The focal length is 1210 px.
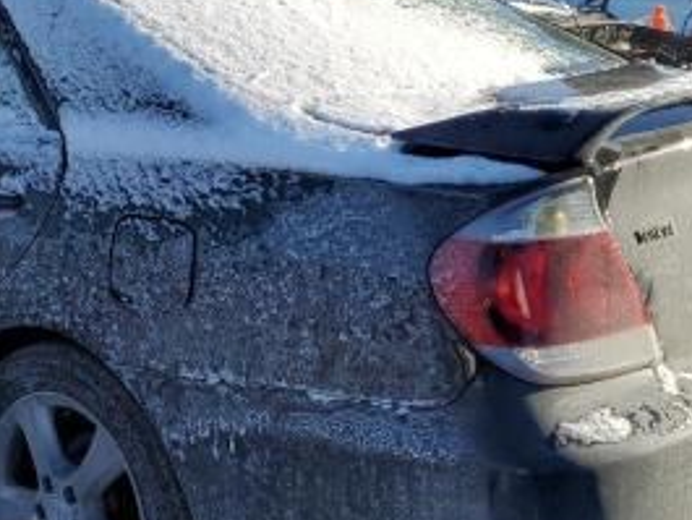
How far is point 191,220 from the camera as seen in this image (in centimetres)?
210

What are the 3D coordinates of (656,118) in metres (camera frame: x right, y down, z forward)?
(0.53, -0.25, 2.17)

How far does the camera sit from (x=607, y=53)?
3.13m

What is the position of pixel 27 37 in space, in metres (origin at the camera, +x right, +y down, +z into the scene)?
(-0.66, -0.46, 2.44)

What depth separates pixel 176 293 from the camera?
211cm

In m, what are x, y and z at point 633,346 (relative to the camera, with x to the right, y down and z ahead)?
(0.45, 0.14, 2.01)

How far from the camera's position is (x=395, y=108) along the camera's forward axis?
217cm

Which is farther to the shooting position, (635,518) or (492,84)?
(492,84)

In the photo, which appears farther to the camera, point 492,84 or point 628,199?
point 492,84

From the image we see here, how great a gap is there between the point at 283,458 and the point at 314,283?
31cm

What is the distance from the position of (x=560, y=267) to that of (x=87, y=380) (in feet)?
3.02

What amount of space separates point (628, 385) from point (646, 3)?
10.3 metres

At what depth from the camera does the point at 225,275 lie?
81.0 inches

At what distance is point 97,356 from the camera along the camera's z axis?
7.32 ft

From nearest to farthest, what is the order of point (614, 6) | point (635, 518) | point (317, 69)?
point (635, 518)
point (317, 69)
point (614, 6)

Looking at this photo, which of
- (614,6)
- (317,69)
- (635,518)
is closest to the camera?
(635,518)

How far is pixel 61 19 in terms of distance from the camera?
94.7 inches

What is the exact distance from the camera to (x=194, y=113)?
2.17m

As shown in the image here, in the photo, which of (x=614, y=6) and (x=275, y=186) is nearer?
(x=275, y=186)

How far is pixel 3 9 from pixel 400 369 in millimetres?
1212

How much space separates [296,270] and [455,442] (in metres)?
0.37

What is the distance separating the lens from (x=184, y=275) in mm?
2103

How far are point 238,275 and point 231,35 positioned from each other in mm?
572
